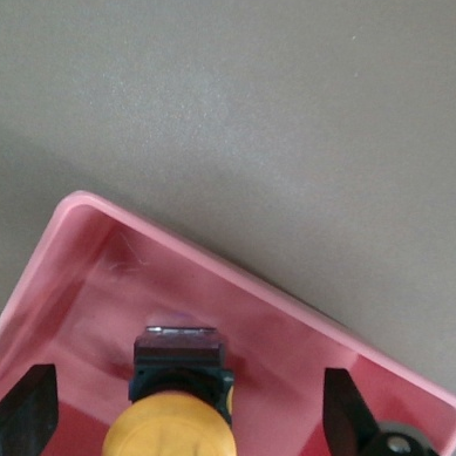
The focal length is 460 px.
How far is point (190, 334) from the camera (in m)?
0.198
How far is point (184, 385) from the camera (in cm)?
15.1
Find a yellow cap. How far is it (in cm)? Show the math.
Location: (170, 446)
Edge pixels: (104, 443), (233, 443)
Size in the image = 233 - 104 = 129 px
Physical size ≈ 3.7 cm
Distance from the camera = focal length · physical size / size in the image = 460 · 3.7 / 129 = 13.2 cm
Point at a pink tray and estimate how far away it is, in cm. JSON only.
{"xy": [108, 276], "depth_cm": 20.1}
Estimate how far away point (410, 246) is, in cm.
21.0
